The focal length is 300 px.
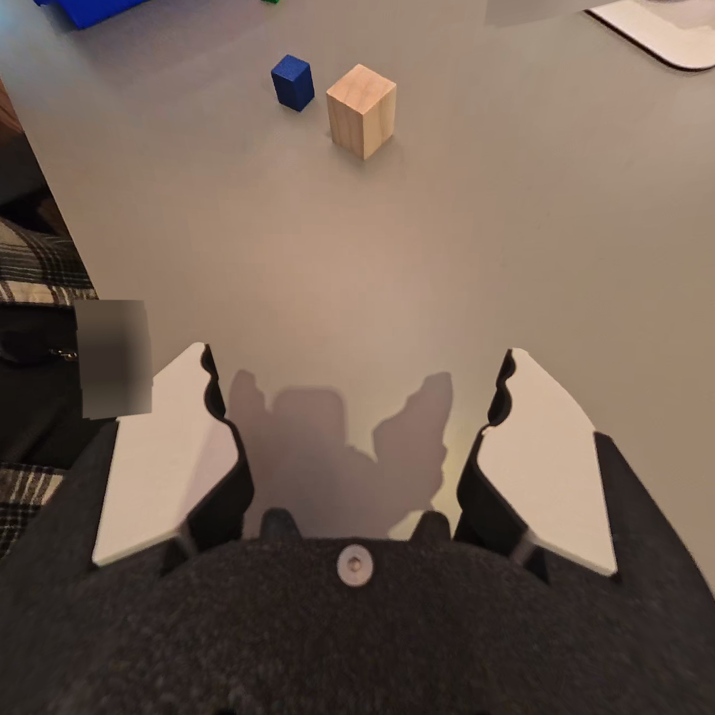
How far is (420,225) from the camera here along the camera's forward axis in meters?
0.238

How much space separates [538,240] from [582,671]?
0.253 m

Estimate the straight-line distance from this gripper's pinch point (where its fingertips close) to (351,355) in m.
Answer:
0.069

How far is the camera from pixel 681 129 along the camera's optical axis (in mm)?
248

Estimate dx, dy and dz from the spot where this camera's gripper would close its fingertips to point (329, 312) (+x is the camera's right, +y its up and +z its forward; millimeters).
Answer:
(-21, 24, 78)

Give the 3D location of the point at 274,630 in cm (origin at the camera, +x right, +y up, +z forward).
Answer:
(-1.2, -3.8, 4.2)

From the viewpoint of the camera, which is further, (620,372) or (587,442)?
(620,372)

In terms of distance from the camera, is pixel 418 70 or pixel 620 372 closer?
pixel 620 372

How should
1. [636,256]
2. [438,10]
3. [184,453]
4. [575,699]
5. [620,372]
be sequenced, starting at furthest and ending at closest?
1. [438,10]
2. [636,256]
3. [620,372]
4. [184,453]
5. [575,699]

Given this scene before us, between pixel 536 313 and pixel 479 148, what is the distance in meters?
0.155

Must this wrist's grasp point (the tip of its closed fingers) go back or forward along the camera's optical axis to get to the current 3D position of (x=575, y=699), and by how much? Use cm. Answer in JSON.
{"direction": "back", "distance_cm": 10.6}

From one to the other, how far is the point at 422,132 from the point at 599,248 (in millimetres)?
174

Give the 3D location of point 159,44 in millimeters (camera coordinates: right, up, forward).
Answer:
(-208, 329, 315)

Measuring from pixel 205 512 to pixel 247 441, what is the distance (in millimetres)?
147

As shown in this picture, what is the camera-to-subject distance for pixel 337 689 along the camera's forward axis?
0.037 m

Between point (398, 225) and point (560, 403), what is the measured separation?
0.632 ft

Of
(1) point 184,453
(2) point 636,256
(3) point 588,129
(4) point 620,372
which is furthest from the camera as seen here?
(3) point 588,129

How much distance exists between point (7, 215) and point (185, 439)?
48.0 centimetres

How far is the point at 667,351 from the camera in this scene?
19.9 centimetres

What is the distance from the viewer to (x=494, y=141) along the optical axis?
25.6 cm

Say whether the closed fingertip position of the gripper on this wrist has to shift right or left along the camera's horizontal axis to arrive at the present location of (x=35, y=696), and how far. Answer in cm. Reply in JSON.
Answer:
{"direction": "left", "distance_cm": 4.2}

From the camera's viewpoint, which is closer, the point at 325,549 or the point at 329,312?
the point at 325,549

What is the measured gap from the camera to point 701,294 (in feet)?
0.685

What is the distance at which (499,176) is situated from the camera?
246 millimetres

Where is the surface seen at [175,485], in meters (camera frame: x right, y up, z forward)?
(-0.039, -0.028, 0.065)

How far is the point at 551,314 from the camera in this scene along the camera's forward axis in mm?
211

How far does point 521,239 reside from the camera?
9.02 inches
